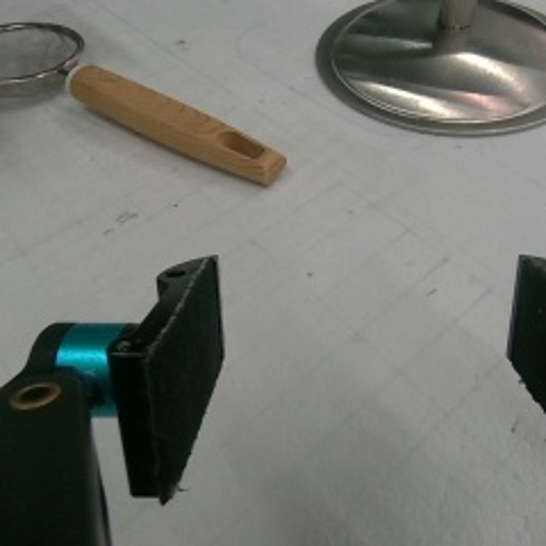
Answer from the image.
Q1. Tapping the thin metal shank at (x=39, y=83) on its right edge sends it which way, away from the centre or toward the centre of the image?
A1. away from the centre

Q2. After turning the image 90 degrees clockwise, is the wooden handle below or above the thin metal shank?
A2. below

